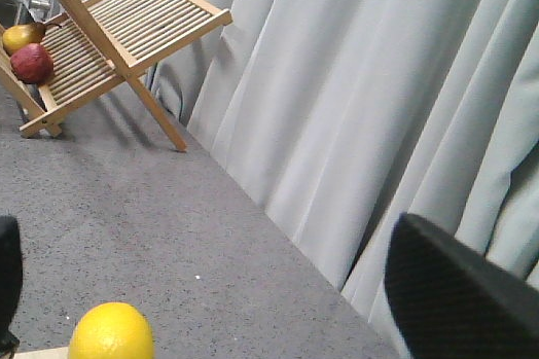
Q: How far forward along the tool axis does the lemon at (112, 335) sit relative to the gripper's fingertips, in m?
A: 0.189
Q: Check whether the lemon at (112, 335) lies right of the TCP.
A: No.
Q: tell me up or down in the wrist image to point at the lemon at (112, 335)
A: down
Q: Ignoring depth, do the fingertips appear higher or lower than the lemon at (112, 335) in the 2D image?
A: Higher.
